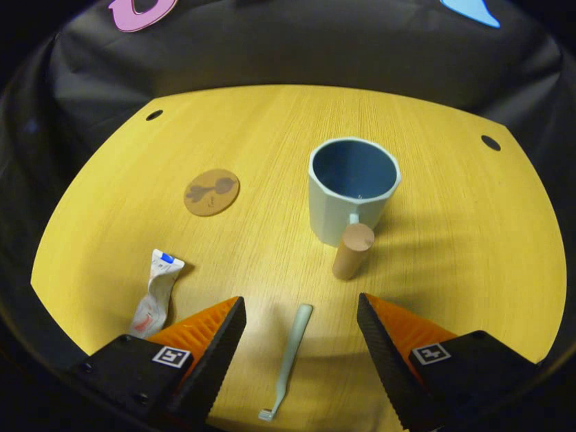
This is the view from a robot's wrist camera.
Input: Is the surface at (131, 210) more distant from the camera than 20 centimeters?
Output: Yep
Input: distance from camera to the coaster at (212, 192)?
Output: About 29.6 centimeters.
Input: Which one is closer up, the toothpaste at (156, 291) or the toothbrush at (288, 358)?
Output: It's the toothbrush.
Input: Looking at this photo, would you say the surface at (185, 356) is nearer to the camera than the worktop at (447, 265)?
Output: Yep
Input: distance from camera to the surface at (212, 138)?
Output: That's 37.4 centimeters.
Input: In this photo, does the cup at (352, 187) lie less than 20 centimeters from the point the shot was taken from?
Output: Nope
